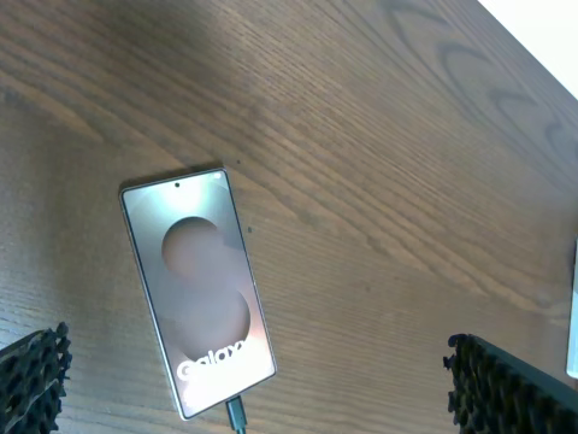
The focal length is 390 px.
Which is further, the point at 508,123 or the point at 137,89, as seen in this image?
the point at 508,123

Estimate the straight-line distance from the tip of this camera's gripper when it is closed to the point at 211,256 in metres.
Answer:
0.187

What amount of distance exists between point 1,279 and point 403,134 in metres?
0.365

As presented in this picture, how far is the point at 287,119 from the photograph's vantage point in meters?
0.330

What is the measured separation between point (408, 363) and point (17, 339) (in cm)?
33.6

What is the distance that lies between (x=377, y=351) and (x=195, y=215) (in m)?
0.220

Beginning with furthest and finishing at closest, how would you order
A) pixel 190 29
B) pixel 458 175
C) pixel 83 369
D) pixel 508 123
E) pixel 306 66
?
pixel 508 123
pixel 458 175
pixel 306 66
pixel 190 29
pixel 83 369

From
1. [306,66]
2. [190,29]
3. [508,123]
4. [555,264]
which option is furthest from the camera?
[555,264]

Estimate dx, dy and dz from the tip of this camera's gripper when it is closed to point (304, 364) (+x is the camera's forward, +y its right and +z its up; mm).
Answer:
(230, 18, -88)

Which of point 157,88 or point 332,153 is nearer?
point 157,88

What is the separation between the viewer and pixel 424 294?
41.2cm

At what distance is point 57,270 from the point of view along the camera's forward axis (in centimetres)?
23.0

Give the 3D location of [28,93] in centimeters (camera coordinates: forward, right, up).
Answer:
(22.7, -15.8, 7.5)

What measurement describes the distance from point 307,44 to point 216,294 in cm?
23.1

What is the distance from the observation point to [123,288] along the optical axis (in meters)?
0.251

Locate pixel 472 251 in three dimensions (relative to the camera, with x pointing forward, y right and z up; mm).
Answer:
(463, 212, -40)

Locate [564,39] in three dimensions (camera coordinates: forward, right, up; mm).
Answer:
(537, 366, 237)

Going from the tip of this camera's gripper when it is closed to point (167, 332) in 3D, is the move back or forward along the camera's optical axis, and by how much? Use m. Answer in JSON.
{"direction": "forward", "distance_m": 0.162}

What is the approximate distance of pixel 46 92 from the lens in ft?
0.764

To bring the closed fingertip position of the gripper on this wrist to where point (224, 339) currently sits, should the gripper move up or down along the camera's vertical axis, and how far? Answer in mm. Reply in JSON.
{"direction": "down", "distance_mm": 53}

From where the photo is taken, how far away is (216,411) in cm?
28.1

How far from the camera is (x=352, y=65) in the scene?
1.233 feet

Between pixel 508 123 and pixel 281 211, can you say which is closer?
pixel 281 211

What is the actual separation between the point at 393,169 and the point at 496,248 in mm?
196

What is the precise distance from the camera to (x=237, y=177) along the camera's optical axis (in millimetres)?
302

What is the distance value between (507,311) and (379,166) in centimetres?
26.7

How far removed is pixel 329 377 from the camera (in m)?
0.339
